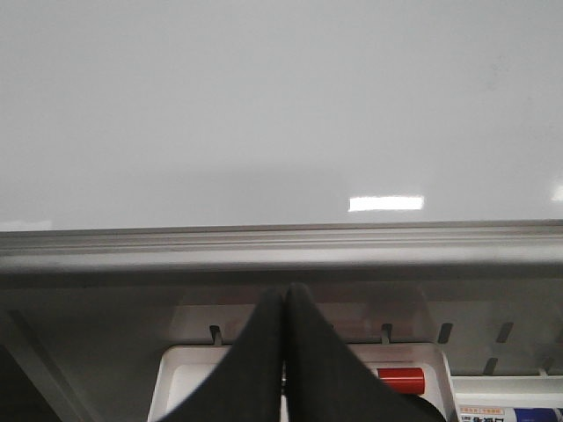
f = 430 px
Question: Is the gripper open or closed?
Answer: The gripper looks closed.

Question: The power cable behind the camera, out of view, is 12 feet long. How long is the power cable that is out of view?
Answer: 12 feet

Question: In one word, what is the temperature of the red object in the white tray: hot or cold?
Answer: Unknown

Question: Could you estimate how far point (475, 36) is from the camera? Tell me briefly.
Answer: 0.191 metres from the camera.

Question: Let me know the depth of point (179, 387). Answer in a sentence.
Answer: Point (179, 387) sits about 0.301 metres away.

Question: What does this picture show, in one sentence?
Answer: A dark, blurry gripper points up from the bottom of the view, in front of a plain white surface with a grey edge and white trays holding a few items below it.

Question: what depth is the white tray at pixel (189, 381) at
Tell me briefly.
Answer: Estimated at 0.305 metres.

